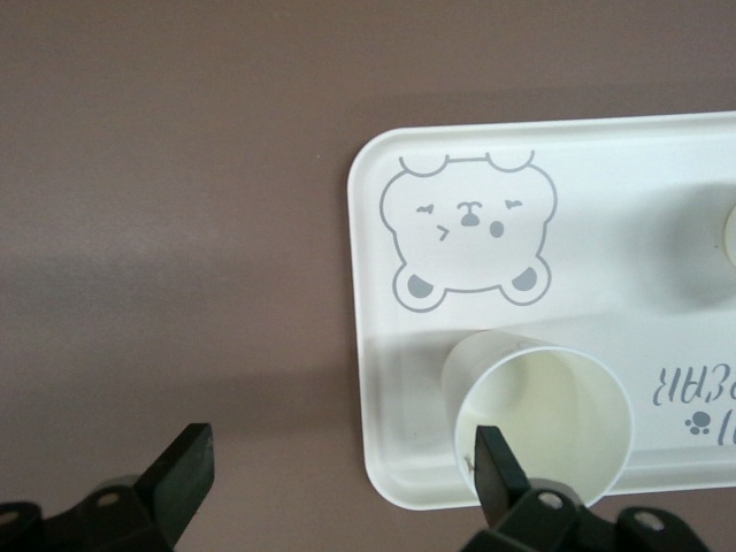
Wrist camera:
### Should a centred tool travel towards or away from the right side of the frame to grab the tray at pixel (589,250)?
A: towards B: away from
A: towards

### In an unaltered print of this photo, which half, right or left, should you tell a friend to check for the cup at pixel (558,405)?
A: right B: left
A: right

